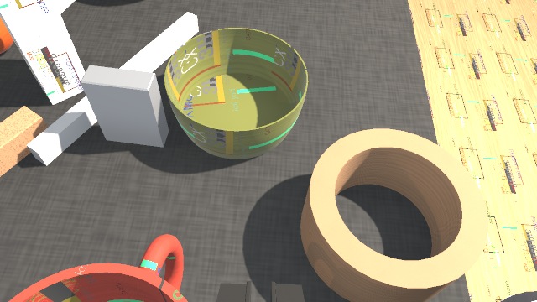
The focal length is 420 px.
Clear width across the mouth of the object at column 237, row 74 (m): 0.102
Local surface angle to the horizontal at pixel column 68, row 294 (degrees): 88
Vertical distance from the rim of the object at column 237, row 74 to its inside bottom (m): 0.043
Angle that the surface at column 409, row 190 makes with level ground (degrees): 90
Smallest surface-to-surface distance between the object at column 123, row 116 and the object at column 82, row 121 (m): 0.013
